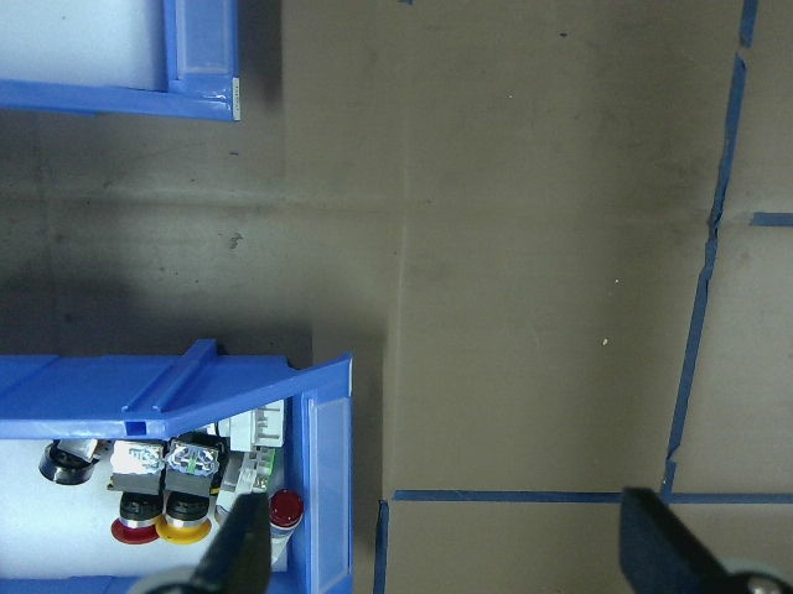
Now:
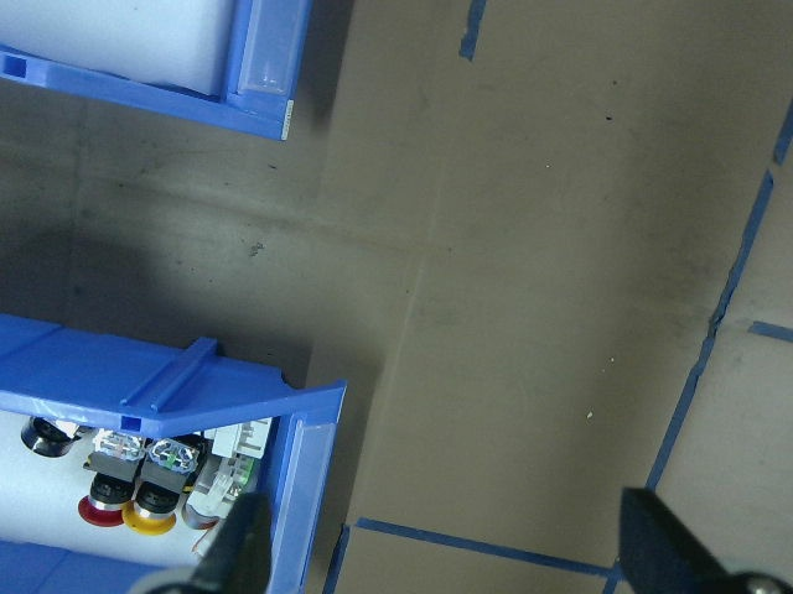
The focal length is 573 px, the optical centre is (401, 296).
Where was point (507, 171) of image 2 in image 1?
[470, 109]
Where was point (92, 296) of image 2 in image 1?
[83, 319]
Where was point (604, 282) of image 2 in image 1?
[592, 204]
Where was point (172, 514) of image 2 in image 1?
[206, 518]
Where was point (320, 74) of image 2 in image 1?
[262, 49]
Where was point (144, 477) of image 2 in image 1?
[169, 487]
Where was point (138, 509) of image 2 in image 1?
[170, 520]
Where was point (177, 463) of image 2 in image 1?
[199, 467]
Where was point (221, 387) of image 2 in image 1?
[225, 382]
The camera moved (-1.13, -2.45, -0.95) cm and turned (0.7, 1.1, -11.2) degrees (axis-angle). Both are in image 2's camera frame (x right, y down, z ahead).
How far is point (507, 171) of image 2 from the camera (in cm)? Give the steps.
In image 1: (470, 109)
Lens distortion: small
Without the rotation = (470, 109) rotated by (-0.7, -1.1, 11.2) degrees = (493, 133)
Shift in y = 133 - 171 = -38 px
Pixels from centre = 133 - 296 = -163 px
Depth = (focal length · move down - pixels from centre · move ahead) / shift = (573 · (-2.45) - (-163) · (-0.95)) / (-38) = (-1403.85 - 154.85) / (-38) = -1558.7 / (-38) = 41.0 cm
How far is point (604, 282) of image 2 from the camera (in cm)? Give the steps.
In image 1: (592, 204)
Lens distortion: small
Without the rotation = (592, 204) rotated by (-0.7, -1.1, 11.2) degrees = (593, 249)
Shift in y = 249 - 282 = -33 px
Pixels from centre = 249 - 296 = -47 px
Depth = (focal length · move down - pixels from centre · move ahead) / shift = (573 · (-2.45) - (-47) · (-0.95)) / (-33) = (-1403.85 - 44.65) / (-33) = -1448.5 / (-33) = 43.9 cm
